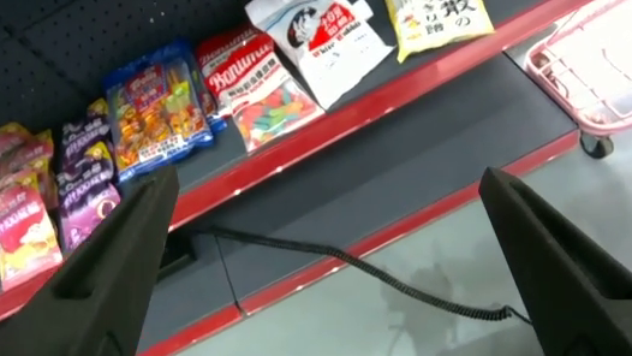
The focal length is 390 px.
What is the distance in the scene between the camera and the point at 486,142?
93.7 cm

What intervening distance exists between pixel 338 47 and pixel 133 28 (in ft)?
1.158

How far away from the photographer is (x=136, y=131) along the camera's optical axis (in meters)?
0.626

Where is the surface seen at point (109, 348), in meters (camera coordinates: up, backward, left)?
(-0.035, -0.078, 0.042)

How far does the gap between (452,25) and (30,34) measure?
0.640 metres

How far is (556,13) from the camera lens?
0.623 metres

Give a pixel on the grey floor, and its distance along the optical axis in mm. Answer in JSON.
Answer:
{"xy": [400, 346], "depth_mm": 888}

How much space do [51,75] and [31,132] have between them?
14.1 centimetres

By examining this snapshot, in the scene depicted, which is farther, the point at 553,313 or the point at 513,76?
the point at 513,76

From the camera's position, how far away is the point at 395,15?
61.7 centimetres

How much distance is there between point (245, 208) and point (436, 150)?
486 mm

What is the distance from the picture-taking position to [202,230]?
99.8 cm

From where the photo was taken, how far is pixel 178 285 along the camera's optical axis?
0.952 meters

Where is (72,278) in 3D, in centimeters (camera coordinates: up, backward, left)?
(-2.1, -8.0, 5.1)

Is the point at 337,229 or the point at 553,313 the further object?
the point at 337,229

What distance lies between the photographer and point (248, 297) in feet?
2.973

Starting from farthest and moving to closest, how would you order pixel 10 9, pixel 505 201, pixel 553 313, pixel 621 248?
pixel 621 248, pixel 10 9, pixel 505 201, pixel 553 313

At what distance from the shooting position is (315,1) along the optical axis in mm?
633
